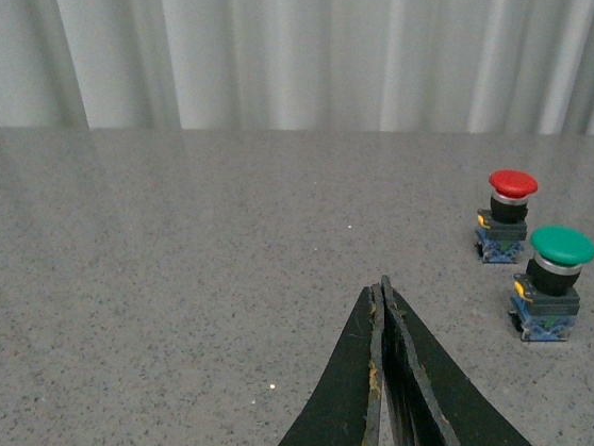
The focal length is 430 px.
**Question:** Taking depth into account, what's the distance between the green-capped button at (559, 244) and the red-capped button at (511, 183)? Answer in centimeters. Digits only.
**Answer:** 8.6

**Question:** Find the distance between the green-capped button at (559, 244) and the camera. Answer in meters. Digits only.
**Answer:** 0.265

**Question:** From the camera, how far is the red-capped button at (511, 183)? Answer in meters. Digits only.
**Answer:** 0.341

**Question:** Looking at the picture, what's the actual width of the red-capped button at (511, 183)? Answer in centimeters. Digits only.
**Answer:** 3.6

